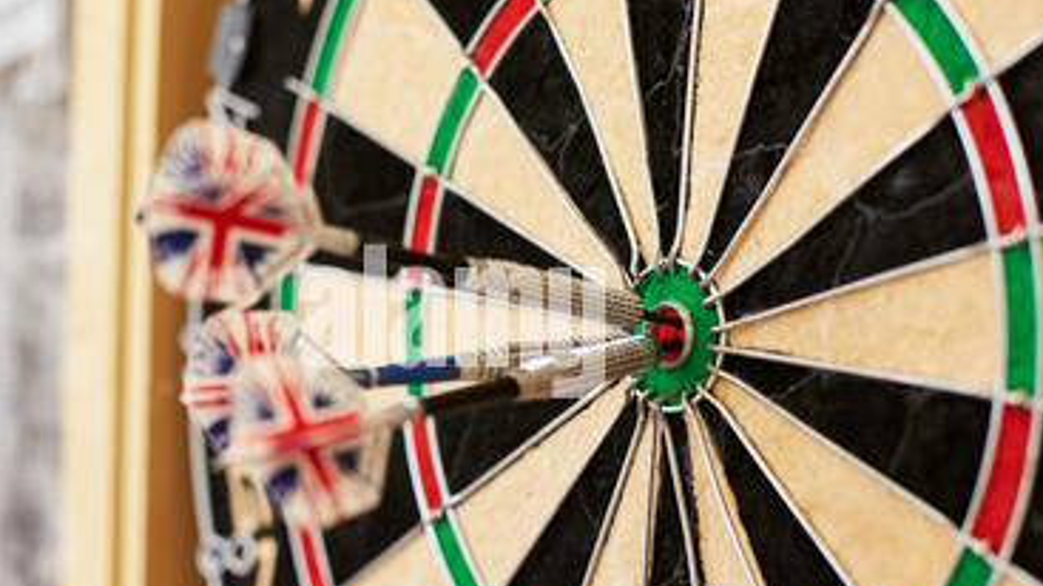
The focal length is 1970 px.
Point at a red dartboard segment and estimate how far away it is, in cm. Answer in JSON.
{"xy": [1004, 479], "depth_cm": 44.0}
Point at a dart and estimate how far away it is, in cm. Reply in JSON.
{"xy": [279, 228], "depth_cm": 44.9}
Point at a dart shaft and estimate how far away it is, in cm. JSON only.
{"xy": [498, 280], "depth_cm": 48.2}
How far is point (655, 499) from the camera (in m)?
0.51
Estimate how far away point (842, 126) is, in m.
0.47
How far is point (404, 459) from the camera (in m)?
0.59
